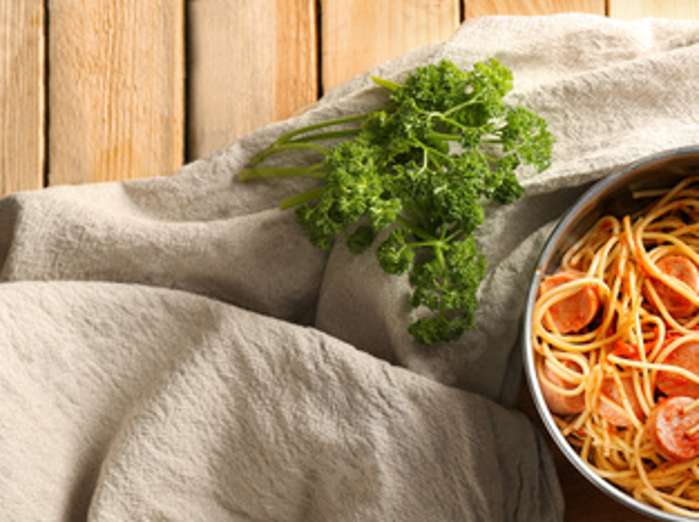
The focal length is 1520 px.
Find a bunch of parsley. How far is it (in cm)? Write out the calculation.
Location: (416, 181)
Endpoints: (327, 248), (510, 90)
Size in pixels = sqrt((510 - 327)^2 + (248 - 90)^2) = 242 px
Real size ≈ 12.2 cm
Distance from the camera = focal length * real size / size in pixels = 1520 * 12.2 / 242 = 76.6 cm
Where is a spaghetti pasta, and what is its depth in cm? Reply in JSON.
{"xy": [693, 351], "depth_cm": 76.5}
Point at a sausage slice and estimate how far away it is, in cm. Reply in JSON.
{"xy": [677, 429], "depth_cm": 75.9}
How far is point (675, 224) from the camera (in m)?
0.783
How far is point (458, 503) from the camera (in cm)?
79.5
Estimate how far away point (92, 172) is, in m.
0.859
